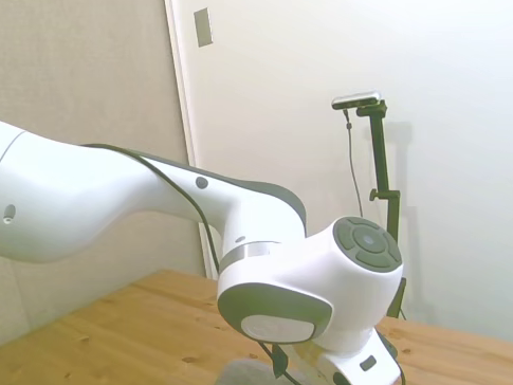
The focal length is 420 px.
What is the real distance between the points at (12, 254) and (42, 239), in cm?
3.1
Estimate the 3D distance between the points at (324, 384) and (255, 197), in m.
0.252
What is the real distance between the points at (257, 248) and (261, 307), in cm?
5.9
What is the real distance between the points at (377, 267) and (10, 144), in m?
0.322
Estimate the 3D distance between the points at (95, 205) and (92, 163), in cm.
4.0
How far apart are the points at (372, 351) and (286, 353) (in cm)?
15.7
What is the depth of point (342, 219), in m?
0.395
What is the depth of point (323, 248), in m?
0.379
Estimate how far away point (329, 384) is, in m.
0.507
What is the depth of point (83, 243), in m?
0.359
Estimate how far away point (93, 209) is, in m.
0.348
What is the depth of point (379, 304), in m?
0.389
